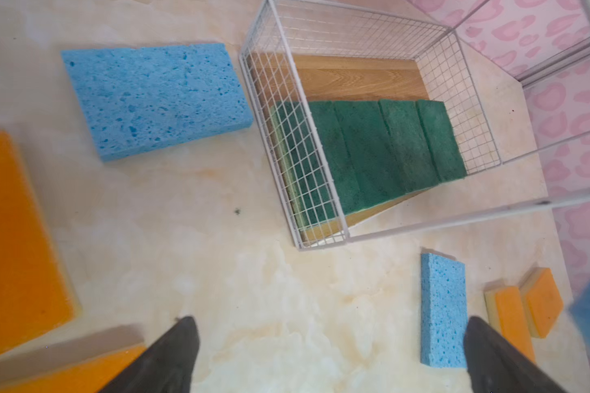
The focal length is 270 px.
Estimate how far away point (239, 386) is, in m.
0.212
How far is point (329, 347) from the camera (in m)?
0.260
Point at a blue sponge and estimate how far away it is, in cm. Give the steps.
Pixel: (154, 98)
Opposite edges: (147, 47), (171, 146)
Span in pixels = sqrt((171 - 147)^2 + (146 - 47)^2) = 102 px
Physical span ≈ 7.9 cm
Depth = focal length * physical span / span in pixels = 270 * 7.9 / 102 = 20.9 cm
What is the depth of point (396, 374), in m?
0.294
